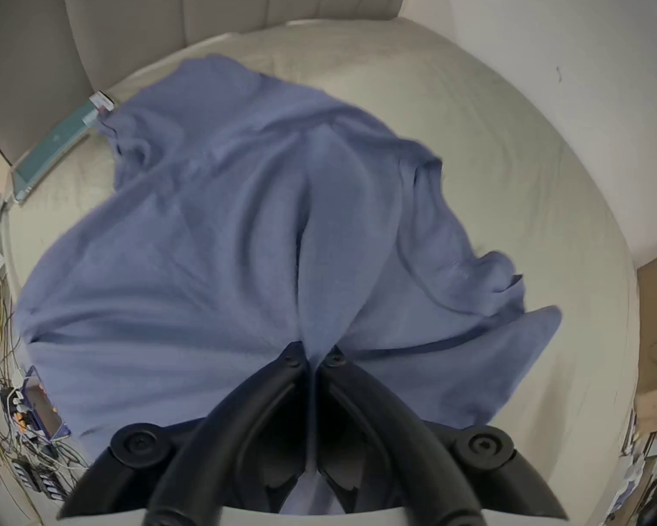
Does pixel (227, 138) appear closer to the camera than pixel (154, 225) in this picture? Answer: No.
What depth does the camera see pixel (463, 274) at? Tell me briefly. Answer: Depth: 7.4 inches.
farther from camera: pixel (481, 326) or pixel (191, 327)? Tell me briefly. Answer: That would be pixel (481, 326).
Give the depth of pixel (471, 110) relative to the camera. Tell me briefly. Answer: About 12.5 inches.
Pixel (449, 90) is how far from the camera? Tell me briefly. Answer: Looks like 12.8 inches.
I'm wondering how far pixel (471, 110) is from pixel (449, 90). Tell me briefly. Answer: The distance is about 2.1 inches.
